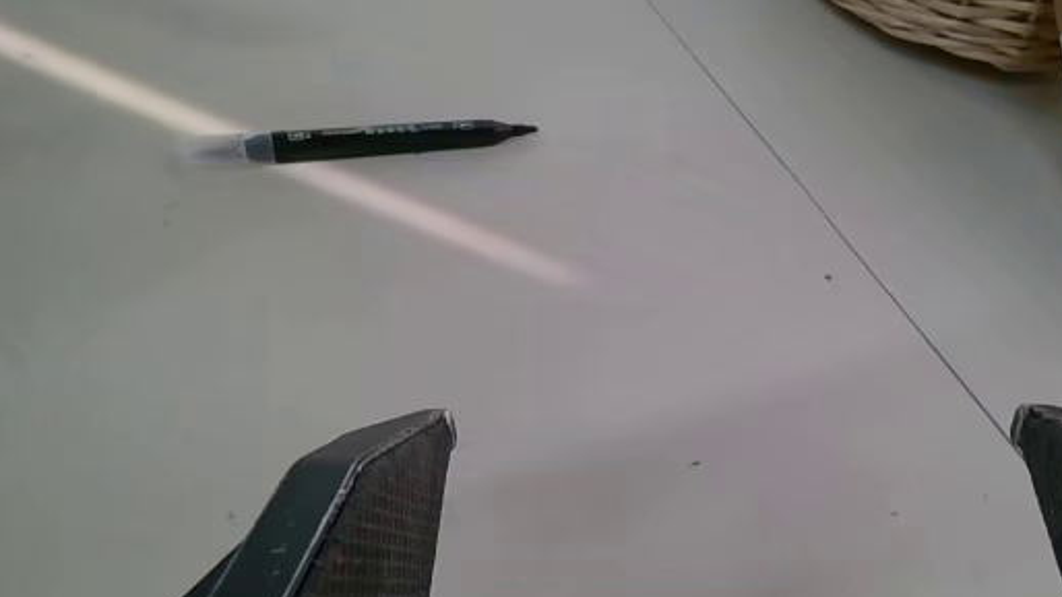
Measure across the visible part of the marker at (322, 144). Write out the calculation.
Physical size: about 13.6 cm
Endpoints: (191, 152), (531, 132)
Apparent size = sqrt((531 - 191)^2 + (152 - 132)^2) = 341 px
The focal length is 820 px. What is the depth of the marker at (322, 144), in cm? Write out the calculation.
Depth = focal length * physical size / apparent size = 820 * 13.6 / 341 = 32.7 cm
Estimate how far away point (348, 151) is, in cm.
32.4
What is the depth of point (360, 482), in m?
0.07
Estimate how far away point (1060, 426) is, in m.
0.09
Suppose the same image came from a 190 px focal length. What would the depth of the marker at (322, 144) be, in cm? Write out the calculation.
Depth = focal length * physical size / apparent size = 190 * 13.6 / 341 = 7.6 cm
